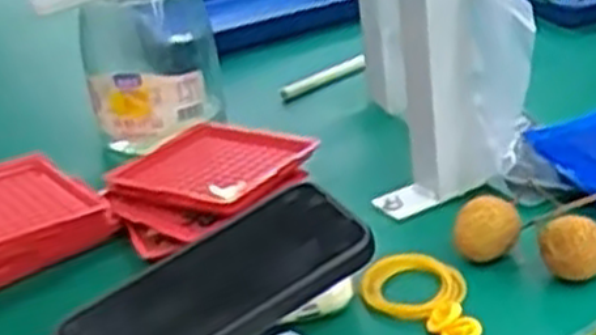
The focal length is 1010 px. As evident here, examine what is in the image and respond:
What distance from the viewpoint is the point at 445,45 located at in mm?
585

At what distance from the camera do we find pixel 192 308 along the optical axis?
0.505 m

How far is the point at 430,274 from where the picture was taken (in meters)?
0.558

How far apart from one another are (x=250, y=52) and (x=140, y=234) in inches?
13.81

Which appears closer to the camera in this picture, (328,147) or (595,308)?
(595,308)

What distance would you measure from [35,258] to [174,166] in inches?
4.77

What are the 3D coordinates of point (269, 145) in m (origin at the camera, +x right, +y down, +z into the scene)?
(-0.019, -0.014, 0.680)

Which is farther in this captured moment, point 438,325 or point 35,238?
point 35,238

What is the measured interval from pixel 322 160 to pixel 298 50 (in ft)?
0.879

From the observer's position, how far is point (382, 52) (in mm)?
722

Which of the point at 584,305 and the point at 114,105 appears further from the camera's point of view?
the point at 114,105

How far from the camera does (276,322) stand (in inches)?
19.51

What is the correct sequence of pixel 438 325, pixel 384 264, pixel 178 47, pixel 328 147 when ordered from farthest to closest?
pixel 178 47
pixel 328 147
pixel 384 264
pixel 438 325

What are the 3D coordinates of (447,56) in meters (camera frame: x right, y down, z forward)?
(0.088, -0.065, 0.590)

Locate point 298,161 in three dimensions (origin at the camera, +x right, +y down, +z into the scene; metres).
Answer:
(0.000, -0.004, 0.639)

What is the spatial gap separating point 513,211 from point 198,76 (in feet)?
0.839

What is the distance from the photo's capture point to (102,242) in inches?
23.83

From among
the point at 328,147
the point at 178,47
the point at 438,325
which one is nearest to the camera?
the point at 438,325

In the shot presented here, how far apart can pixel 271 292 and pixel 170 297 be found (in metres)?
0.058

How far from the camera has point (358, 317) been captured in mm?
525

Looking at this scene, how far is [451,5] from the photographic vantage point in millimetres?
577

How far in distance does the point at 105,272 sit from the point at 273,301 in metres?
0.125

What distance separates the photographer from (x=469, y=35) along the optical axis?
59.7cm
